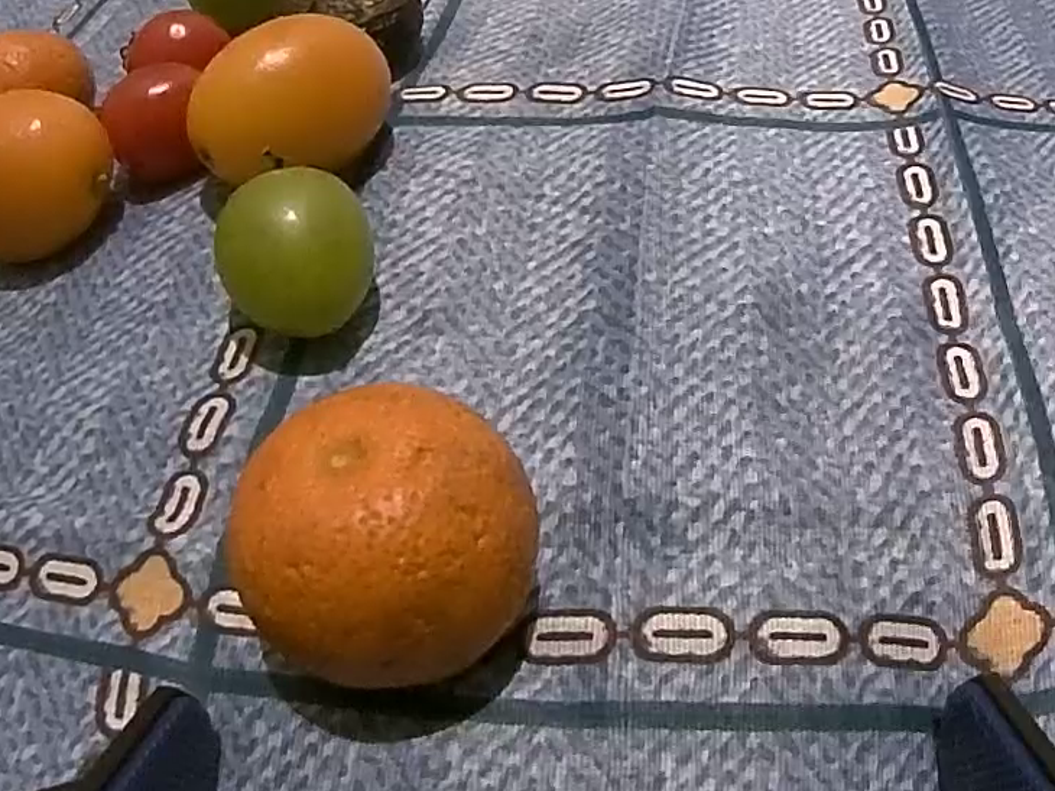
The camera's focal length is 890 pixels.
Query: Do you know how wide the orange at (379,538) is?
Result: ~0.038 m
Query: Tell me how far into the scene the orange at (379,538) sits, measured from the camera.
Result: ~0.096 m
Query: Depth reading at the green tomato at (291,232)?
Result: ~0.136 m
